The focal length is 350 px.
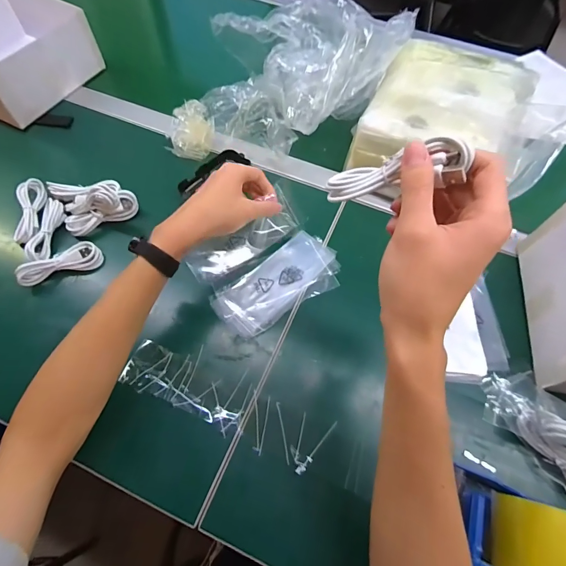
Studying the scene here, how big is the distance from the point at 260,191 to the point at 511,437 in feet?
1.308

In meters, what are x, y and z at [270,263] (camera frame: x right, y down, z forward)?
(-0.017, -0.026, 0.473)

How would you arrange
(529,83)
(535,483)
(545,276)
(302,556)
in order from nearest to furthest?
(302,556), (535,483), (545,276), (529,83)

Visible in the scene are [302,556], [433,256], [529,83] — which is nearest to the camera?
[433,256]

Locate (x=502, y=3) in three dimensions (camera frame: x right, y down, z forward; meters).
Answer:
(0.734, -0.934, 1.181)

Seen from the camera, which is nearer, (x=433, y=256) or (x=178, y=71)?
(x=433, y=256)

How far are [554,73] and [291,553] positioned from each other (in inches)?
34.97

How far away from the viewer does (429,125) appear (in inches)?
17.40

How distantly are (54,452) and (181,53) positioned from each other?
2.515 meters

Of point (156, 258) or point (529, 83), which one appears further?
point (529, 83)

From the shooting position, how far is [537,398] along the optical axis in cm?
38.6

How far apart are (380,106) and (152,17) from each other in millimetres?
2214

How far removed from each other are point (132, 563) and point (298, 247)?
150.5 centimetres

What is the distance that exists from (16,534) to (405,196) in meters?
0.381

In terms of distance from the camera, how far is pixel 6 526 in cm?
27.1

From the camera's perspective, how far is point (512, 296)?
466mm

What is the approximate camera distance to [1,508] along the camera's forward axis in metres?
0.274

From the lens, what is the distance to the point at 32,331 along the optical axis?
46.6 cm

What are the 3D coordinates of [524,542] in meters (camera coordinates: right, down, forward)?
(0.198, 0.213, 0.289)

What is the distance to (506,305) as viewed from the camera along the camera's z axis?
0.463m

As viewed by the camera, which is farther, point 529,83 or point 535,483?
point 529,83

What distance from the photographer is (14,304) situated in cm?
45.7

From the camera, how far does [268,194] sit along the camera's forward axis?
16.93 inches
